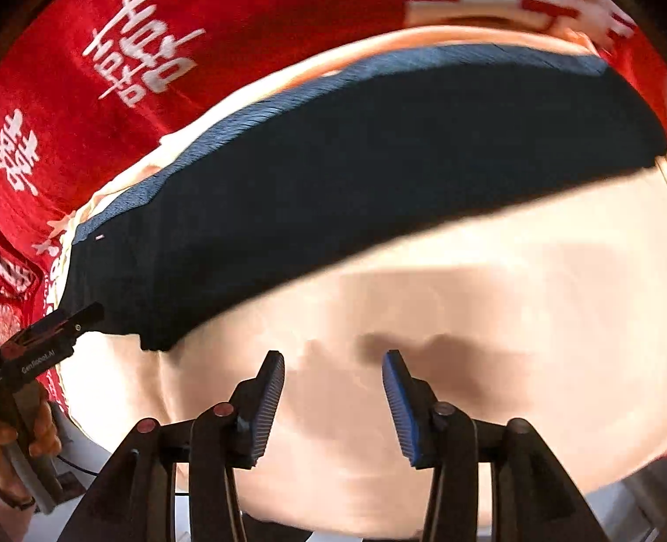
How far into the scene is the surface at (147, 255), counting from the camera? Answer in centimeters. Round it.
Estimated at 26 cm.

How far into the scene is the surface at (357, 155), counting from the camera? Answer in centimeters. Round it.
Estimated at 19 cm.

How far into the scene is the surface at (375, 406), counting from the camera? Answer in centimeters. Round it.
Estimated at 17 cm.

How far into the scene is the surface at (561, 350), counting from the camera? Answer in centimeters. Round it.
Estimated at 13 cm.

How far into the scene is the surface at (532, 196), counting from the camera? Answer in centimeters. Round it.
Estimated at 15 cm.

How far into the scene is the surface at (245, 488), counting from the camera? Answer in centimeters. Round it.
Estimated at 20 cm.

